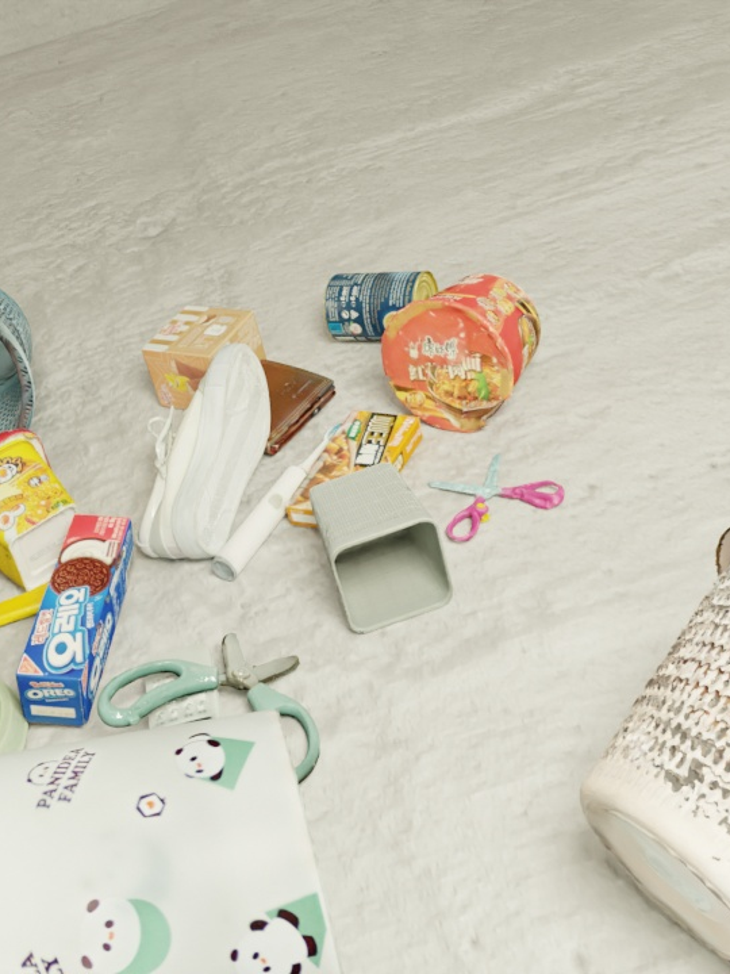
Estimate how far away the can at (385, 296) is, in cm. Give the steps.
Edges: (325, 294), (438, 290)
Actual size parallel to the image plane: about 12.4 cm
Size in pixels = sqrt((438 - 325)^2 + (294 - 290)^2) = 113 px
Focal length: about 1240 px
Distance from the camera = focal length * actual size / size in pixels = 1240 * 12.4 / 113 = 136.1 cm
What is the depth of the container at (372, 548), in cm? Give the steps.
Edges: (358, 470), (404, 621)
Actual size parallel to the image plane: about 13.1 cm
Size in pixels = sqrt((404 - 358)^2 + (621 - 470)^2) = 158 px
Distance from the camera = focal length * actual size / size in pixels = 1240 * 13.1 / 158 = 102.8 cm
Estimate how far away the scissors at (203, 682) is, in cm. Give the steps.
Edges: (99, 691), (320, 756)
Actual size parallel to the image plane: about 17.4 cm
Size in pixels = sqrt((320 - 99)^2 + (756 - 691)^2) = 230 px
Distance from the camera = focal length * actual size / size in pixels = 1240 * 17.4 / 230 = 93.8 cm
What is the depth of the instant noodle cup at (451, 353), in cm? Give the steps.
Edges: (381, 343), (539, 343)
Actual size parallel to the image plane: about 15.4 cm
Size in pixels = 539 - 381 = 158 px
Distance from the camera = focal length * actual size / size in pixels = 1240 * 15.4 / 158 = 120.9 cm
